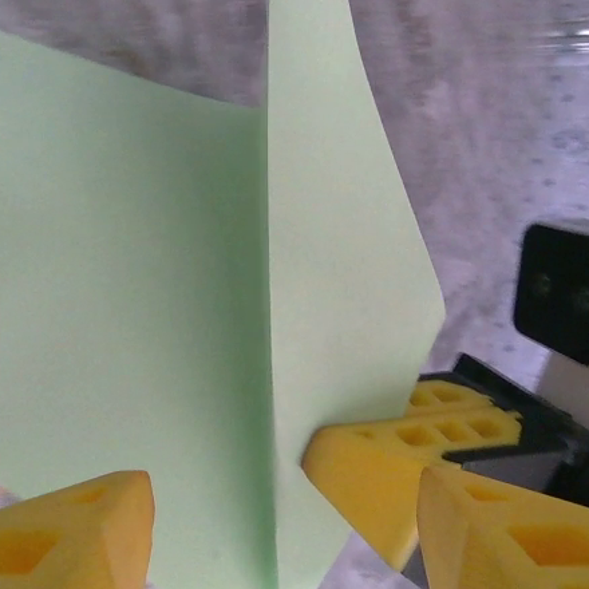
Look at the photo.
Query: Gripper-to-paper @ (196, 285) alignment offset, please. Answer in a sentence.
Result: Translate 2.7 cm left and 0.4 cm up.
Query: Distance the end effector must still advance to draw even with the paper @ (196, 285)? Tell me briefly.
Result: Around 8.3 cm to go.
